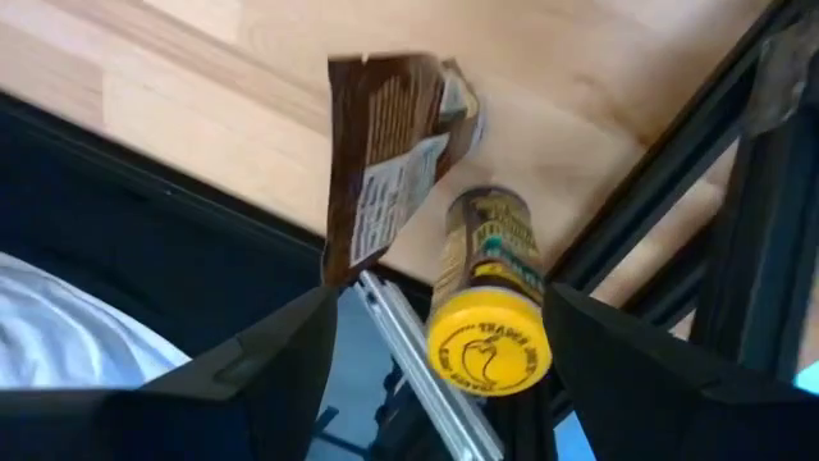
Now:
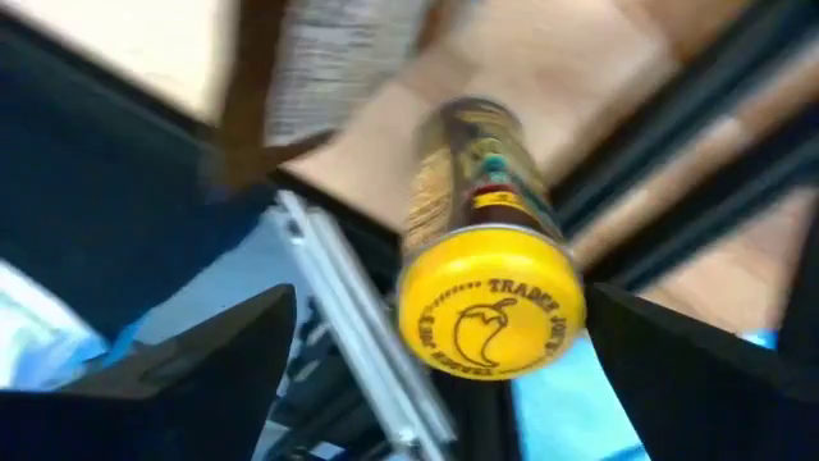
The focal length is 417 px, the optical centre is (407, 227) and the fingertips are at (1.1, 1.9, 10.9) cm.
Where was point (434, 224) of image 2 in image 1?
[451, 286]
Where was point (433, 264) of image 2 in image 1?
[446, 313]
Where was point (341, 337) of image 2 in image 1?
[411, 381]
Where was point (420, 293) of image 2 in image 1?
[438, 333]
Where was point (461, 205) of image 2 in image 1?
[467, 273]
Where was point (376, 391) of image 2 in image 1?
[439, 421]
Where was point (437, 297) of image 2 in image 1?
[448, 336]
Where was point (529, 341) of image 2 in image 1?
[513, 365]
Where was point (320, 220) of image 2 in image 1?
[389, 291]
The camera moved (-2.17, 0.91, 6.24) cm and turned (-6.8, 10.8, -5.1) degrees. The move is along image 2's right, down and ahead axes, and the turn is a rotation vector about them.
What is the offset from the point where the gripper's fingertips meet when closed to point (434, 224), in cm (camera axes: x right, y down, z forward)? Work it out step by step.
In image 1: (451, 286)
Lens distortion: small
Without the rotation = (451, 286) rotated by (6.8, -10.8, 5.1) degrees = (369, 236)
Parallax in x = 369 - 434 = -65 px
Pixels from centre = 369 - 407 = -38 px
Depth = (focal length * move right - pixels from centre * move ahead) / parallax = (417 * (-2.17) - (-38) * 6.24) / (-65) = (-904.89 - (-237.12)) / (-65) = -667.77 / (-65) = 10.3 cm
Right of the camera = (x - centre x) * depth / focal length = (434 - 407) * 10.3 / 417 = 0.7 cm
Down from the camera = (y - centre y) * depth / focal length = (224 - 227) * 10.3 / 417 = -0.1 cm
From the fingertips = (right, down, depth) - fingertips = (0.7, -0.1, 10.3) - (1.1, 1.9, 10.9) = (-0.4, -2.0, -0.6) cm
Between the fingers? no
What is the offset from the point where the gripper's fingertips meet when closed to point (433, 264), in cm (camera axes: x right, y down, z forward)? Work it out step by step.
In image 1: (446, 313)
Lens distortion: small
Without the rotation = (446, 313) rotated by (6.8, -10.8, 5.1) degrees = (362, 262)
Parallax in x = 362 - 433 = -71 px
Pixels from centre = 362 - 407 = -45 px
Depth = (focal length * move right - pixels from centre * move ahead) / parallax = (417 * (-2.17) - (-45) * 6.24) / (-71) = (-904.89 - (-280.8)) / (-71) = -624.09 / (-71) = 8.8 cm
Right of the camera = (x - centre x) * depth / focal length = (433 - 407) * 8.8 / 417 = 0.5 cm
Down from the camera = (y - centre y) * depth / focal length = (264 - 227) * 8.8 / 417 = 0.8 cm
From the fingertips = (right, down, depth) - fingertips = (0.5, 0.8, 8.8) - (1.1, 1.9, 10.9) = (-0.6, -1.1, -2.1) cm
Between the fingers? maybe
